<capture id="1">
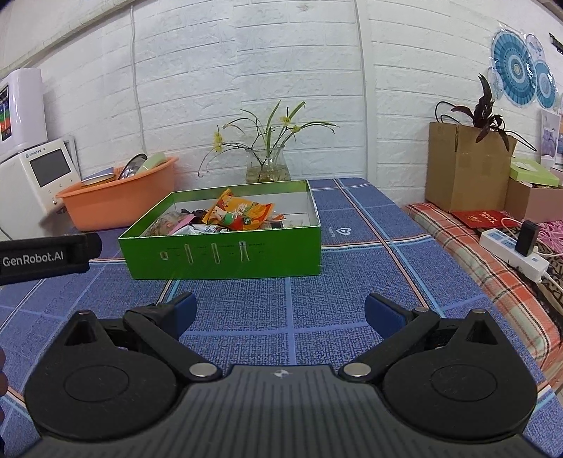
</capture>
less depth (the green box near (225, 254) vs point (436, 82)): The green box near (225, 254).
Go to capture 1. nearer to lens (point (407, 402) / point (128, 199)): Point (407, 402).
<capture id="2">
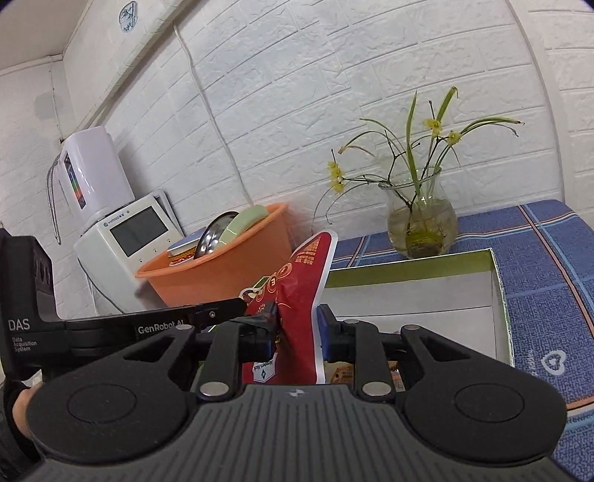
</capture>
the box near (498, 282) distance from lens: 0.17 metres.
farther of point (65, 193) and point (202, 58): Point (65, 193).
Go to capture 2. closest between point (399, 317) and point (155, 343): Point (155, 343).
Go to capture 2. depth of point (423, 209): 0.36 metres.
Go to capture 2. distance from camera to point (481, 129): 0.36 metres.
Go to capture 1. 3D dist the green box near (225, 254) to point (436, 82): 0.79 metres.
